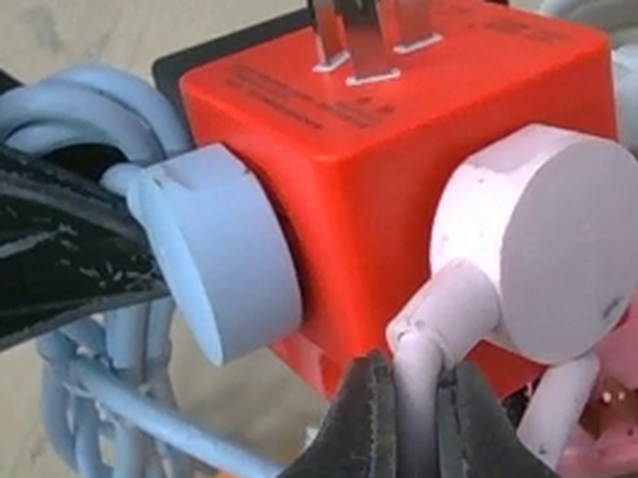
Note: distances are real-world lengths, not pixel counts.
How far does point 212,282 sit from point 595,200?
0.062 m

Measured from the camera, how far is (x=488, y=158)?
16.1cm

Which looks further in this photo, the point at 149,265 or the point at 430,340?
the point at 149,265

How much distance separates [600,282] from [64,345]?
0.506ft

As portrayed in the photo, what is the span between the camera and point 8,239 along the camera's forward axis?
0.221m

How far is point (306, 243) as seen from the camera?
17.2cm

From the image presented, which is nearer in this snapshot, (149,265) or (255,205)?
(255,205)

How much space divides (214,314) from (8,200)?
63 mm

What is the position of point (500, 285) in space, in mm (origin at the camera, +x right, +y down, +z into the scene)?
(27, 7, 153)

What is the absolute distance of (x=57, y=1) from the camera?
459 mm

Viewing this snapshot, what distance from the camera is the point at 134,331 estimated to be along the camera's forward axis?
0.262m

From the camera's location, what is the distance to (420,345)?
141 millimetres

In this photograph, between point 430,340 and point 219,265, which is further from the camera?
point 219,265

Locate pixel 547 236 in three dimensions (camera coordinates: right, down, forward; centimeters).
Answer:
(3.4, 0.0, 15.6)

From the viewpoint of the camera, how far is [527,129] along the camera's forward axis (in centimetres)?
16.6

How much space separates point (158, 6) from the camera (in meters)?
0.406

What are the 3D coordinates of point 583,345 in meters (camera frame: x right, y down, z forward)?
(0.042, 0.017, 0.164)

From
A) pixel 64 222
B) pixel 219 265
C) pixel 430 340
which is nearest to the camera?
pixel 430 340

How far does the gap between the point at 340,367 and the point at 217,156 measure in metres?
0.041

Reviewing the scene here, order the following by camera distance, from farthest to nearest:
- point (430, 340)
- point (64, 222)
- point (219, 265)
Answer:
point (64, 222)
point (219, 265)
point (430, 340)

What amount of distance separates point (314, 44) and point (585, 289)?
6.9 cm

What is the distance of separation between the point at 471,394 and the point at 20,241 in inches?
5.02

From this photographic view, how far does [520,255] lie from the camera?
154mm
